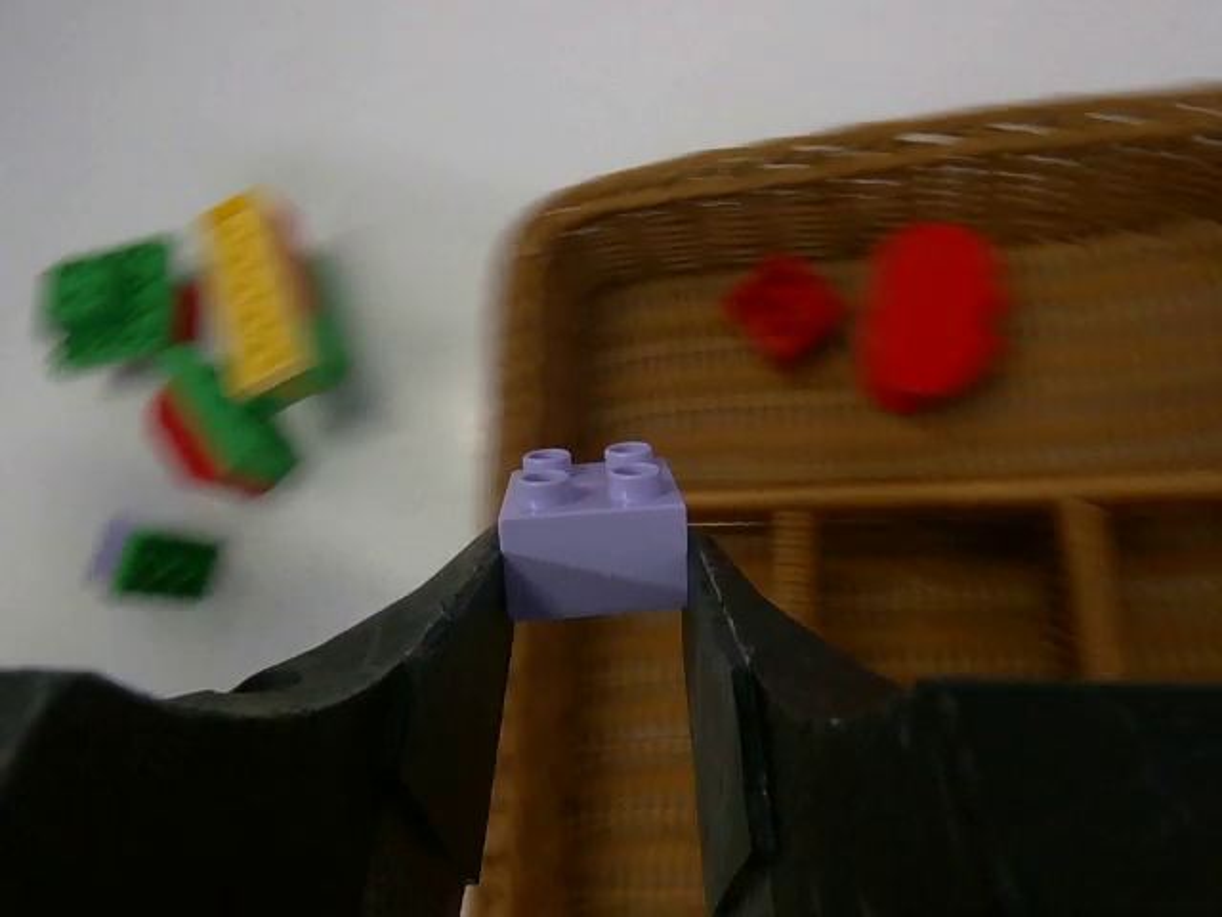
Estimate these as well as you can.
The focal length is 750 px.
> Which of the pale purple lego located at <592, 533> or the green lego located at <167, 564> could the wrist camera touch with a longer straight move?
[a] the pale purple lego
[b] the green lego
b
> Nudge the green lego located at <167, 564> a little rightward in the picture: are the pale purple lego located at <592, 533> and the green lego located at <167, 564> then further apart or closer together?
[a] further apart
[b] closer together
b
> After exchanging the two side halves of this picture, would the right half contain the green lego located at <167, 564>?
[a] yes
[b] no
a
